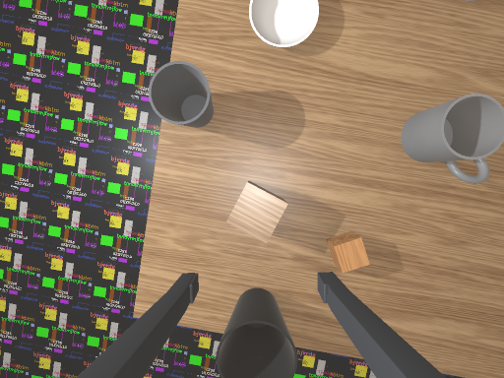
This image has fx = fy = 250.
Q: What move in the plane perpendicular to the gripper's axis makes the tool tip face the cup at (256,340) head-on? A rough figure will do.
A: 0 centimeters left, then 17 centimeters down
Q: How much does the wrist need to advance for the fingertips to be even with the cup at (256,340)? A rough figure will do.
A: about 18 centimeters
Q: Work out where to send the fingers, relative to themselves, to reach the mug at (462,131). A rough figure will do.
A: 27 centimeters right, then 12 centimeters up, then 20 centimeters forward
